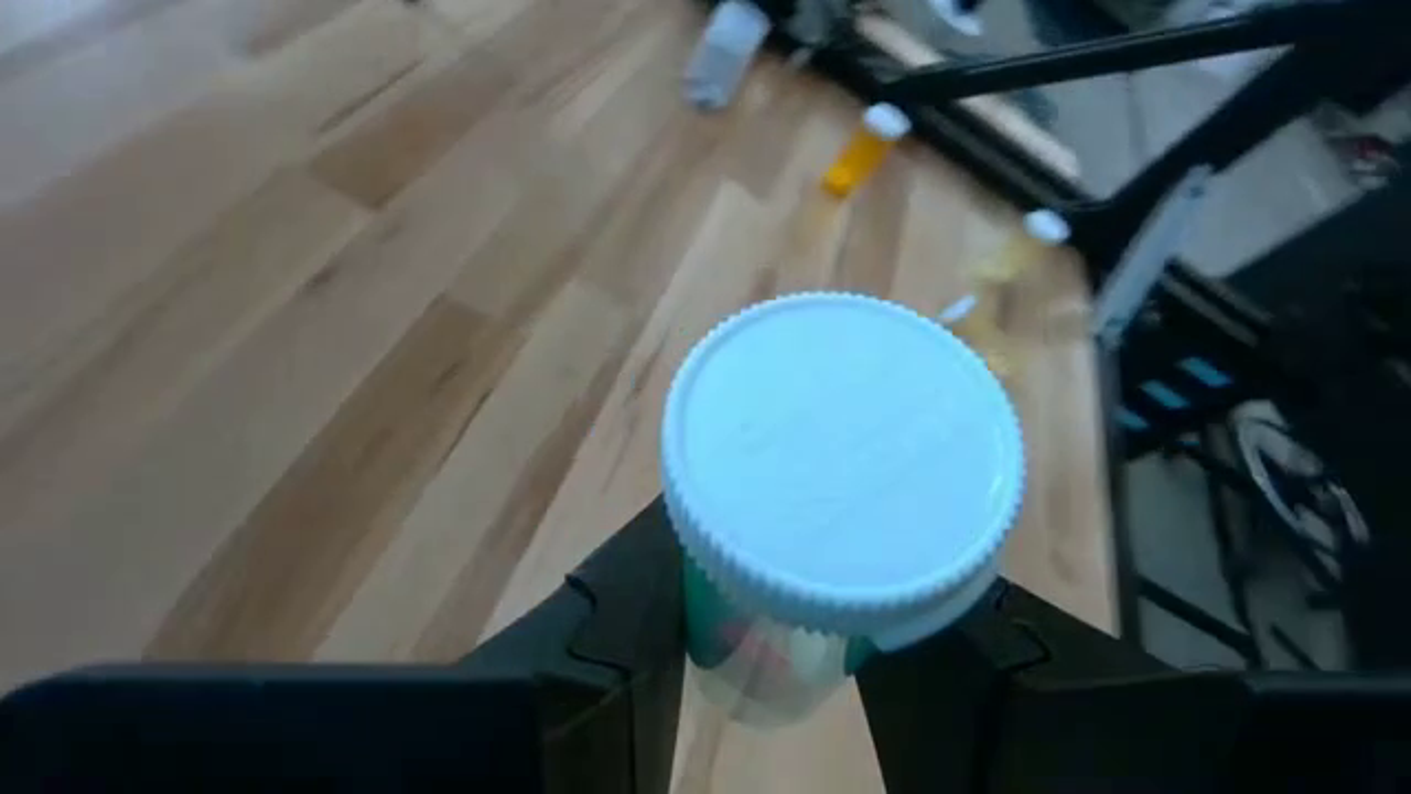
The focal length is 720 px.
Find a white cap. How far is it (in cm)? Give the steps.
Location: (843, 451)
Edge pixels: (665, 420), (1020, 509)
Size in pixels = √((1020 − 665)² + (509 − 420)²) = 366 px
True size ≈ 3.1 cm
Distance = focal length × true size / size in pixels = 720 × 3.1 / 366 = 6.1 cm
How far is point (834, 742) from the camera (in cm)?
29.4
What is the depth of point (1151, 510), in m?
2.110
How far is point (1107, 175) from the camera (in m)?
0.671
